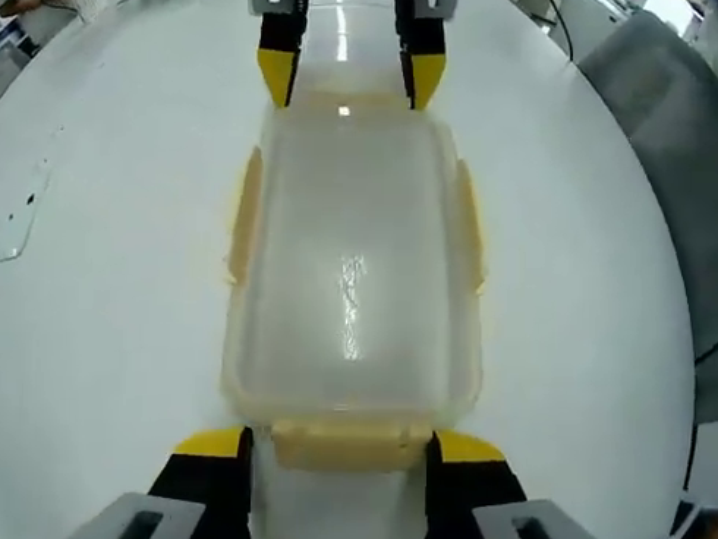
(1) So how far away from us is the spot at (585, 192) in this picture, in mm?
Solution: 174 mm.
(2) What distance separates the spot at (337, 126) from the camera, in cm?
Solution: 17.3 cm.
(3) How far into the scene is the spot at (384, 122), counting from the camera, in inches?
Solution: 6.9 in.
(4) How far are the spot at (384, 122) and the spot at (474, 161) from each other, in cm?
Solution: 5.9 cm.
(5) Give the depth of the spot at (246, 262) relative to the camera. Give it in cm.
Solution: 14.0 cm.
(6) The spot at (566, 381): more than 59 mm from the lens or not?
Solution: Yes.
